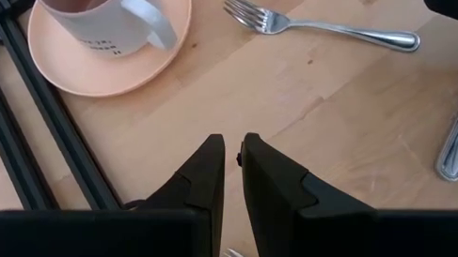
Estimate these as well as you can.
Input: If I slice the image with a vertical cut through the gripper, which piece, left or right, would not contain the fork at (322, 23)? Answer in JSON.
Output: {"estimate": "left"}
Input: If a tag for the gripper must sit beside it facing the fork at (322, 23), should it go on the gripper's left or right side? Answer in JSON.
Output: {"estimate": "right"}
